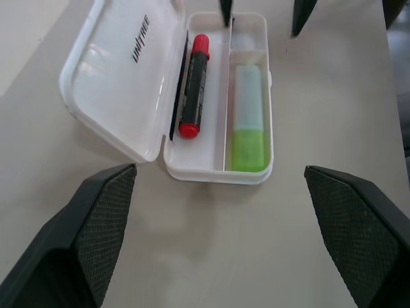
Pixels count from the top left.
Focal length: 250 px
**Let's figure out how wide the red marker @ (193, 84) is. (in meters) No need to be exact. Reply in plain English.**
Side to side, the width of the red marker @ (193, 84) is about 0.02 m.

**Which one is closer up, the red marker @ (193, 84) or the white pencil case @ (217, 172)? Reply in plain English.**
Of the red marker @ (193, 84) and the white pencil case @ (217, 172), the shallower in depth is the white pencil case.

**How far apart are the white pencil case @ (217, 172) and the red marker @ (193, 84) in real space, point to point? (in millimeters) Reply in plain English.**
A straight line from the white pencil case @ (217, 172) to the red marker @ (193, 84) would be 89 mm long.

